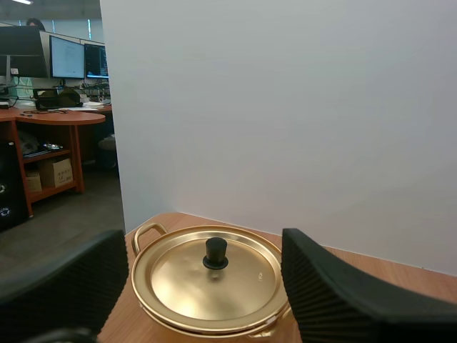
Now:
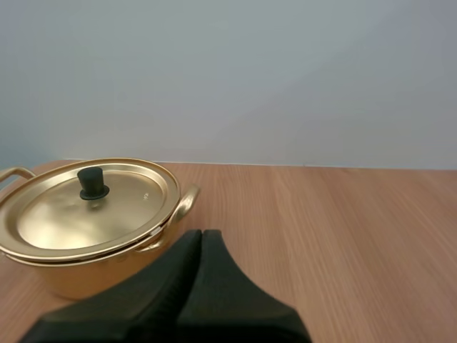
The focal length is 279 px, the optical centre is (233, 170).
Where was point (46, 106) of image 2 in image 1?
[179, 165]
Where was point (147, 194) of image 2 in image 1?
[261, 274]
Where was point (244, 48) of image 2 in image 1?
[369, 139]
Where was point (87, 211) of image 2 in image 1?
[207, 281]
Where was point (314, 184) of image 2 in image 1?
[438, 296]
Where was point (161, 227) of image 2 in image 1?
[275, 316]
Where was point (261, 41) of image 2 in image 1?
[389, 133]
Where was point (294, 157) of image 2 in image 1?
[411, 256]
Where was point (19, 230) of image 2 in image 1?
[152, 283]
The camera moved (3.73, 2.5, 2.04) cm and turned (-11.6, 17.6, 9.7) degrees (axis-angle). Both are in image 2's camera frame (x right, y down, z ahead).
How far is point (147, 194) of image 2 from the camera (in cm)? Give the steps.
Match in image 1: (261, 274)
Lens distortion: small
Without the rotation = (261, 274) rotated by (11.6, -17.6, -9.7) degrees = (187, 215)
Shift in x = 187 - 147 = 40 px
Pixels from centre = 187 - 233 = -46 px
Depth = (focal length * move right - pixels from centre * move ahead) / shift = (279 * 3.73 - (-46) * 2.04) / 40 = (1040.67 - (-93.84)) / 40 = 1134.51 / 40 = 28.4 cm
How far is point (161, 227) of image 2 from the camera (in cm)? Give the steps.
Match in image 1: (275, 316)
Lens distortion: small
Without the rotation = (275, 316) rotated by (11.6, -17.6, -9.7) degrees = (206, 248)
Shift in x = 206 - 161 = 45 px
Pixels from centre = 206 - 233 = -27 px
Depth = (focal length * move right - pixels from centre * move ahead) / shift = (279 * 3.73 - (-27) * 2.04) / 45 = (1040.67 - (-55.08)) / 45 = 1095.75 / 45 = 24.4 cm
